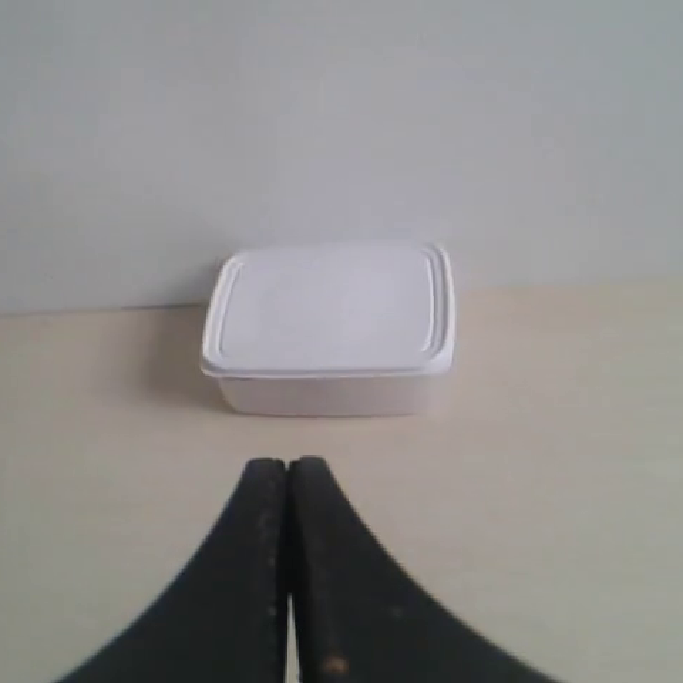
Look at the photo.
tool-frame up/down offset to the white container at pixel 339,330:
4 inches down
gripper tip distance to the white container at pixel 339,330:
14 inches
